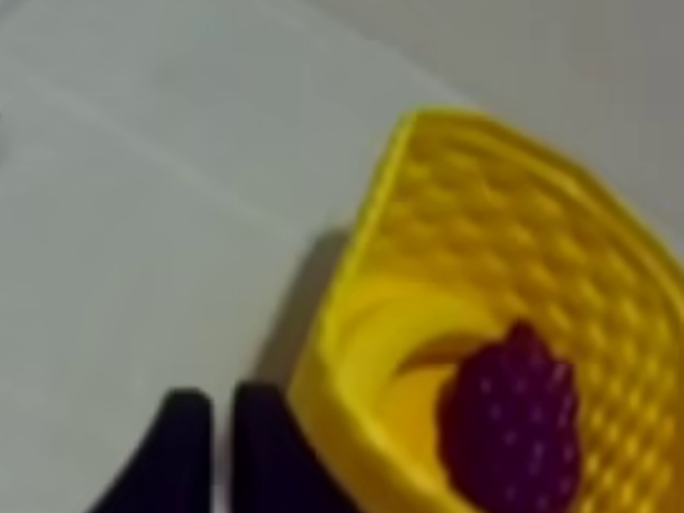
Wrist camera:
[INFO] range to the point at (49, 271): 0.413 meters.
[INFO] the point at (677, 173) distance to camera: 0.670 meters.
[INFO] lens-to-point at (617, 435) distance: 0.450 meters.
[INFO] far object the point at (36, 365) vs the point at (294, 317): The point at (294, 317).
[INFO] the point at (647, 1)–the point at (49, 271) distance: 0.423 meters.
